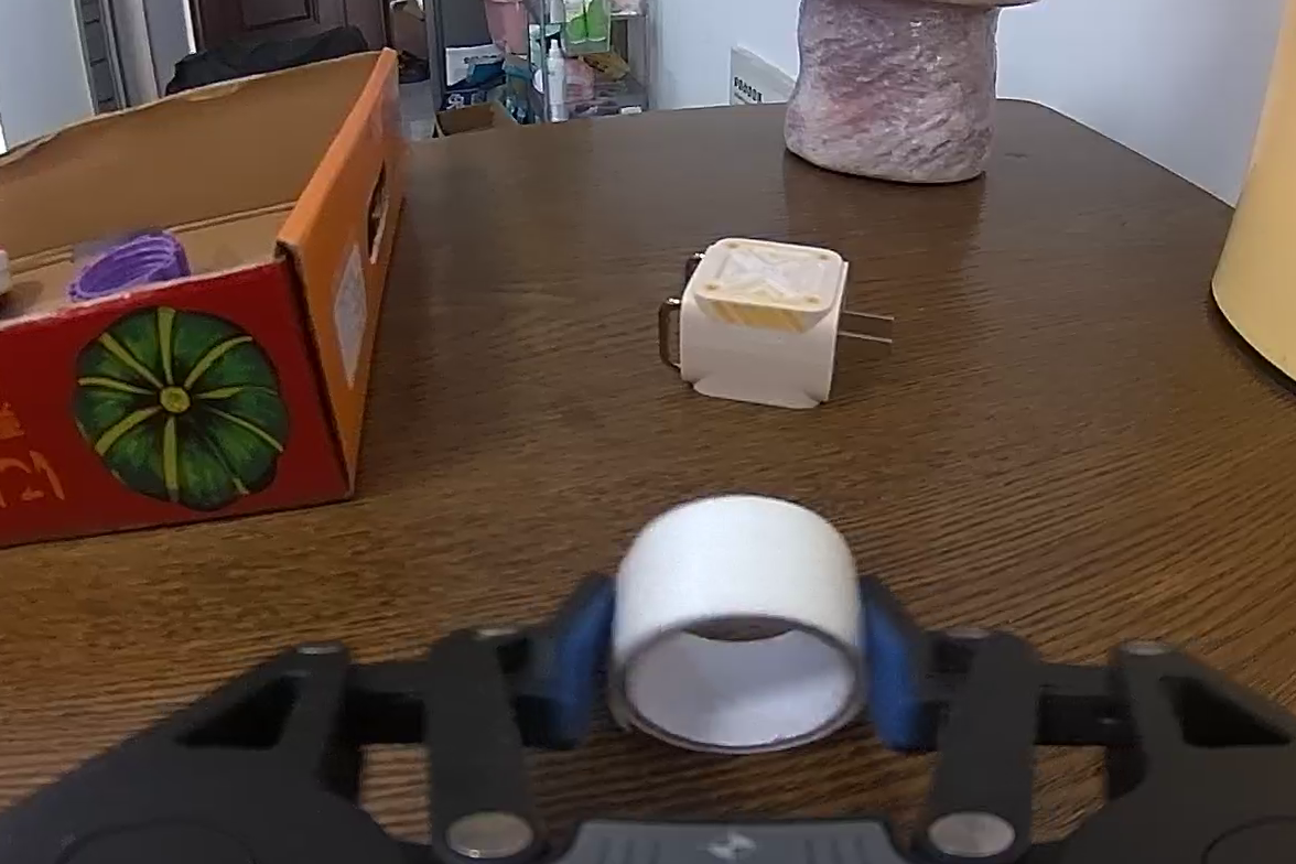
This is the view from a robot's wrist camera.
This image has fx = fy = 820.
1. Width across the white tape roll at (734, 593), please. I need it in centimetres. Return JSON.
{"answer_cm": 3.6}
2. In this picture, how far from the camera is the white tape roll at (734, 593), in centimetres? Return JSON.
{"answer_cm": 11.3}
